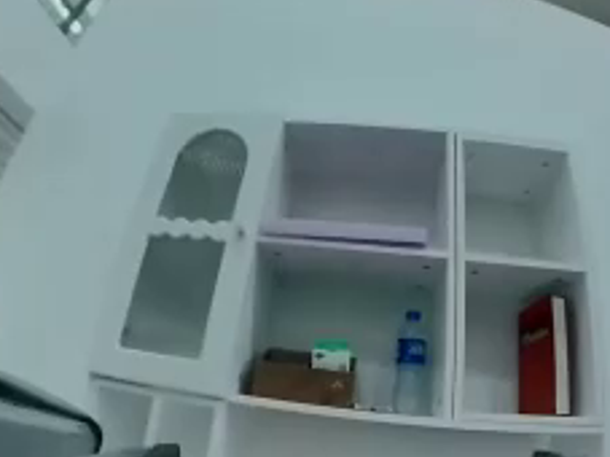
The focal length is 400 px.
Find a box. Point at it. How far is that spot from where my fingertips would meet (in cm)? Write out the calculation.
Where the fingertips would meet: pixel (324, 435), depth: about 10.7 cm
Box: pixel (283, 372), depth: about 75.8 cm
Ahead = object depth - fingertip depth = 75.8 - 10.7 = 65.1 cm
Right of the fingertips: about -12.0 cm
Down from the fingertips: about 19.4 cm
Total distance = sqrt(ahead^2 + right^2 + down^2) = sqrt(65.1^2 + (-12.0)^2 + 19.4^2) = 69.0 cm
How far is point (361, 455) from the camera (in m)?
0.894
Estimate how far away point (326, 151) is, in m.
1.021
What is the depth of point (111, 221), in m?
1.245
